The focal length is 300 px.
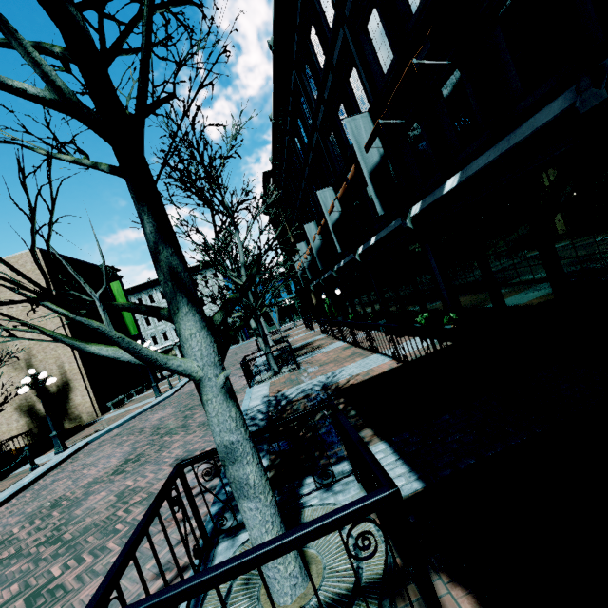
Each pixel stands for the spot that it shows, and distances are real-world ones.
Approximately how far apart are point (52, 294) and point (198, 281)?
47178mm

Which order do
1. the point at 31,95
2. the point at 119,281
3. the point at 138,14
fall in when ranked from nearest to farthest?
the point at 31,95, the point at 138,14, the point at 119,281

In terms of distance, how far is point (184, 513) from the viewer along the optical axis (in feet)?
11.1

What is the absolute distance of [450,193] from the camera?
6.63 metres

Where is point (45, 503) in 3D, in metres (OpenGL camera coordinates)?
(-6.55, -5.04, -7.69)

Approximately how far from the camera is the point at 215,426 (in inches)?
103

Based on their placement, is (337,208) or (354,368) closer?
(354,368)

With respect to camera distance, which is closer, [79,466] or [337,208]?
[79,466]

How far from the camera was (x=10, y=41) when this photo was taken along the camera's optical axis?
2.14 m

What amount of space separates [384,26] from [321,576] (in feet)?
33.9

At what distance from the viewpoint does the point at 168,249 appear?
109 inches

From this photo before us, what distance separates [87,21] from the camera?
2.28m

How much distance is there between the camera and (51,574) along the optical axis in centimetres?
450

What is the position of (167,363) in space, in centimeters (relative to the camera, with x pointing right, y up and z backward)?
(-107, -47, -240)

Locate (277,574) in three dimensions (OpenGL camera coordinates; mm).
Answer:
(-219, -2263, -2545)

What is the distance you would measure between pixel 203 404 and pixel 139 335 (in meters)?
31.6

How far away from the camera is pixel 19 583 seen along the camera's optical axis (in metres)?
4.56

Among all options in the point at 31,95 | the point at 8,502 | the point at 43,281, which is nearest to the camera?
the point at 31,95

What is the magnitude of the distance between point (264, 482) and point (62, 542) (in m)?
5.38

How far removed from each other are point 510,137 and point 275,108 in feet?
51.3

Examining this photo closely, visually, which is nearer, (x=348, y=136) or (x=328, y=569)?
(x=328, y=569)

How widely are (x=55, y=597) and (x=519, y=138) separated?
923 cm

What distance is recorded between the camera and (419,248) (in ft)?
30.6
